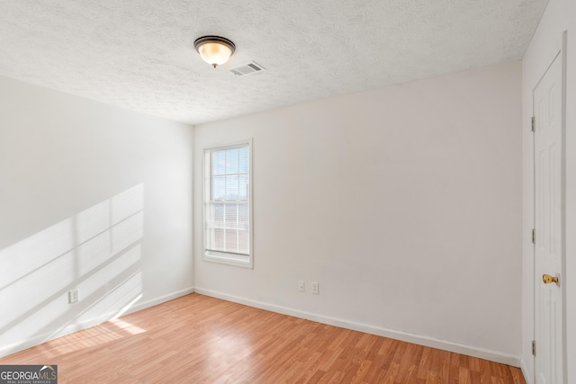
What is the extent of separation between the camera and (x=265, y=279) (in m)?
3.97

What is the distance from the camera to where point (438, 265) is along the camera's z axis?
2.84m

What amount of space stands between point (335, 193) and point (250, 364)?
1.93 meters

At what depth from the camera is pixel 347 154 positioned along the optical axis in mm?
3355

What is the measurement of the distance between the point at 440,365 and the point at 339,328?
1.08 meters

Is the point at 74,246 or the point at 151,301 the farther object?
the point at 151,301

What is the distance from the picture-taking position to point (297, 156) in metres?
3.73

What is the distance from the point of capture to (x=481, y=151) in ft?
8.76

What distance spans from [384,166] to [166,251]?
326 centimetres

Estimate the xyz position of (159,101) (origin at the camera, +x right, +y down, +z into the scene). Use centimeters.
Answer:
(-154, -109, 353)

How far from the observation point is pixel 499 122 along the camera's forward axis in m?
2.60

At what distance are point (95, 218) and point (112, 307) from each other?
3.73 feet

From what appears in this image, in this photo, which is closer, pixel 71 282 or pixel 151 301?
pixel 71 282

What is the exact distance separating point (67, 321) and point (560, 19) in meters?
4.84

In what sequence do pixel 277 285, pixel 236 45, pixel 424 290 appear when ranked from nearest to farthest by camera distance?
pixel 236 45, pixel 424 290, pixel 277 285

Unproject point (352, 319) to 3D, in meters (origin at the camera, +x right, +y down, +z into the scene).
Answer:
(0.72, 1.43, 3.30)

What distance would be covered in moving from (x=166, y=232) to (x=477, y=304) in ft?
12.8

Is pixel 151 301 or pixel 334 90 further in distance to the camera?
pixel 151 301

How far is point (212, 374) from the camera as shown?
2.45 m

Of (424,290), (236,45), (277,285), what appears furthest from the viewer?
(277,285)

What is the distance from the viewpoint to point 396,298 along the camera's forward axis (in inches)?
120

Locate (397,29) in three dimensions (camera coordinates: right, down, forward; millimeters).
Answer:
(772, -1151, 2076)

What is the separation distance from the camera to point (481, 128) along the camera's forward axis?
2672 mm
